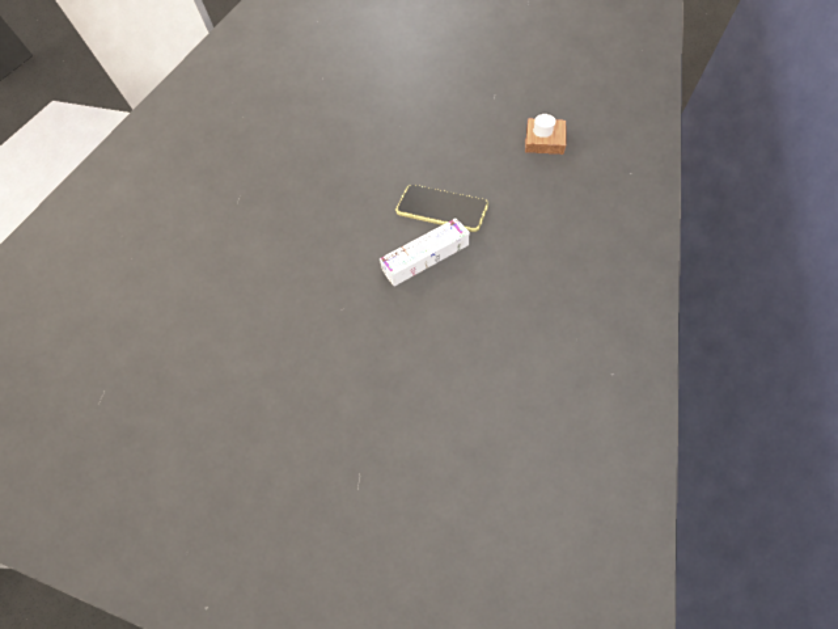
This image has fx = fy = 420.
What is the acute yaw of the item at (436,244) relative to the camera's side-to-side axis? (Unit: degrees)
32°
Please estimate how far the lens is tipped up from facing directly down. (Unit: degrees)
30°
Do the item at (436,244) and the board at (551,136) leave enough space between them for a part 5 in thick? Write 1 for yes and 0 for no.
1
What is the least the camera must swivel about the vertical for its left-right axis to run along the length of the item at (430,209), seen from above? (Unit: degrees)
20°
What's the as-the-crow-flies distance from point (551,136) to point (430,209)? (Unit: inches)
10 in
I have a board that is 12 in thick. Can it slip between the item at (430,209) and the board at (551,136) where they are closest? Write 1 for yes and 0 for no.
0
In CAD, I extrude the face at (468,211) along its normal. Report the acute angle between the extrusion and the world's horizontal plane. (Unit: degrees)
90°
